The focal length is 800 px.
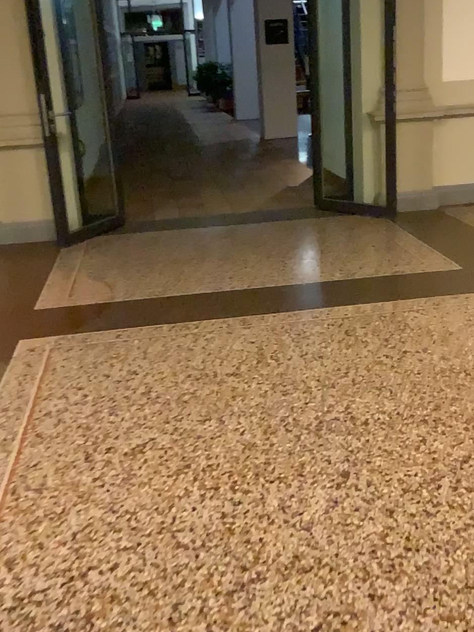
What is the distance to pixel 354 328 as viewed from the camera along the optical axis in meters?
4.18

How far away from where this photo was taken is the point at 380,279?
4895 millimetres

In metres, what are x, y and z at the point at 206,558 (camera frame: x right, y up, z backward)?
(-0.09, -0.71, -2.42)

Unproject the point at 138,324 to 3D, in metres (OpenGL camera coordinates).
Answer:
(-0.54, -0.05, -4.44)

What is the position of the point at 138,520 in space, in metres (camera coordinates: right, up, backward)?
(-0.31, -0.65, -2.63)

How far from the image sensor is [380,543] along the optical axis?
2414 mm

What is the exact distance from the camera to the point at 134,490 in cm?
281

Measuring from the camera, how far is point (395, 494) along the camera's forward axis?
2658 mm

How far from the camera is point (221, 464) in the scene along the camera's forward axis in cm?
294

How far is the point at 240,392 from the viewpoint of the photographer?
3.53 m

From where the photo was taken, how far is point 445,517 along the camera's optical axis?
2.51 meters

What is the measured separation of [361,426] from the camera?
3.14 m
